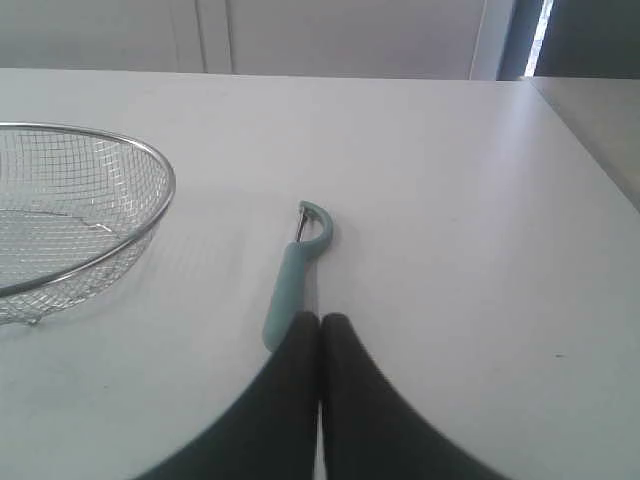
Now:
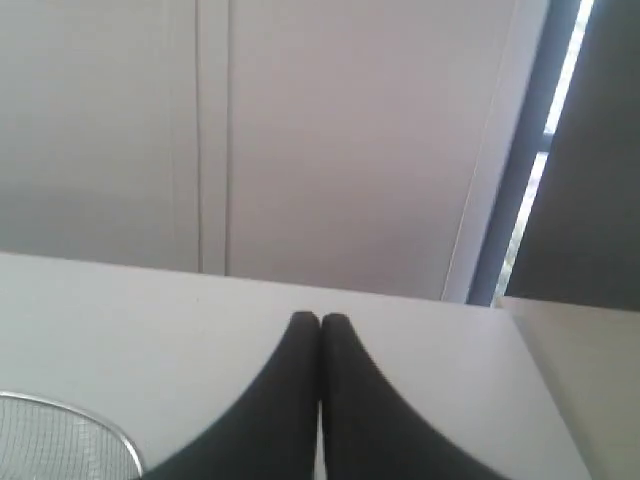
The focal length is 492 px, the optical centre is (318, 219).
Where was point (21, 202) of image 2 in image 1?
[20, 44]
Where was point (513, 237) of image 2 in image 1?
[537, 29]
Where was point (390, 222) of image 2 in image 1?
[404, 28]
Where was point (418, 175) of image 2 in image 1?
out of view
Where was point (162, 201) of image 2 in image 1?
[162, 28]
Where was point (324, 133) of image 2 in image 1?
out of view
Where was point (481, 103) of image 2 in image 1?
out of view
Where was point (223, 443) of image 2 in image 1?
on the gripper
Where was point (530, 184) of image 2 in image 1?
out of view
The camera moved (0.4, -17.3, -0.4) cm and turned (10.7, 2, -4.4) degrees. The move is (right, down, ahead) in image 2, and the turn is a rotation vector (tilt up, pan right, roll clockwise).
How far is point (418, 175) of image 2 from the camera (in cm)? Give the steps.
Same point in image 1: out of view, so can't triangulate
Depth by eye ~ 95.1 cm
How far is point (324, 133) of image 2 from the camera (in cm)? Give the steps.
Same point in image 1: out of view, so can't triangulate
Depth by eye ~ 93.5 cm
